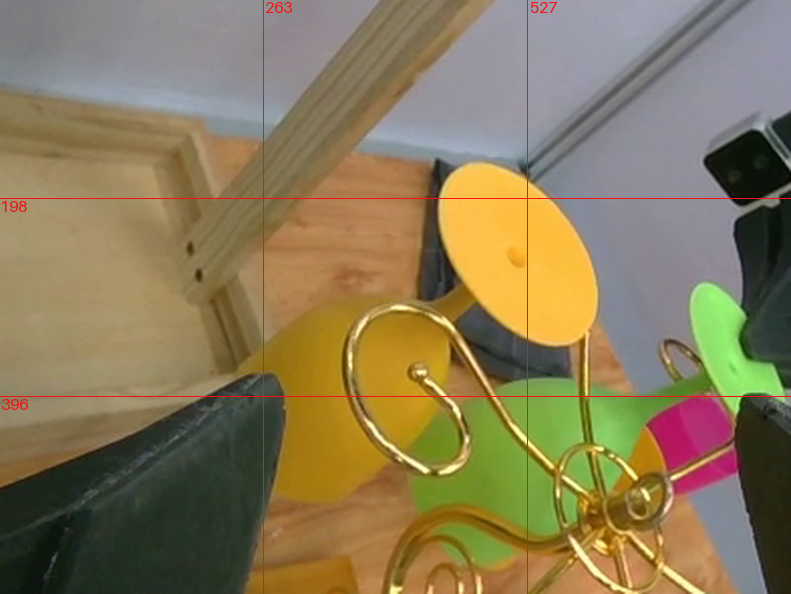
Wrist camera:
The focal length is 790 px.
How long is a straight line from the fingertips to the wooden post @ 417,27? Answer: It's 33.1 centimeters.
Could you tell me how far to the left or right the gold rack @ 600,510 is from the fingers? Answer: It comes to 3.3 centimeters right.
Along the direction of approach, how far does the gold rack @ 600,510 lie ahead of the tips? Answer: Estimated 4.3 centimeters.
